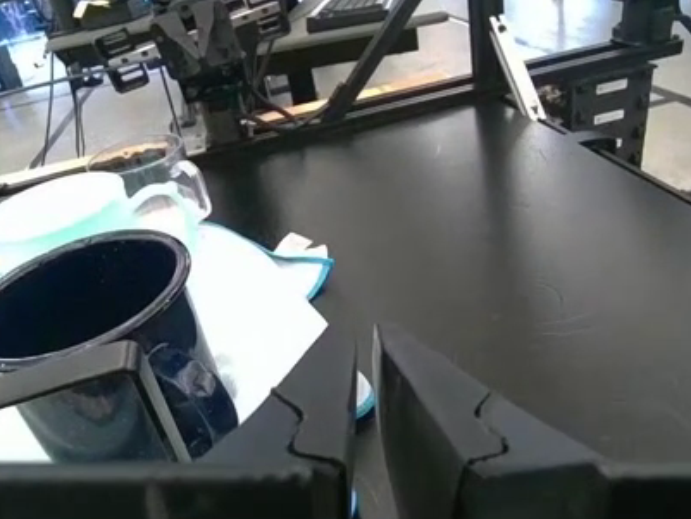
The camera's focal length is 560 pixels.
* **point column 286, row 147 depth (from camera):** 72.0 cm.
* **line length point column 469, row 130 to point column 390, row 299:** 33.1 cm.
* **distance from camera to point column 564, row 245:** 44.6 cm.
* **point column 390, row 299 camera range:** 42.3 cm.
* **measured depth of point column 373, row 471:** 29.9 cm.
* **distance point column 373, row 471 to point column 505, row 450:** 25.5 cm.
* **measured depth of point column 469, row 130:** 67.3 cm.
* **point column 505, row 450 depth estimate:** 6.1 cm.
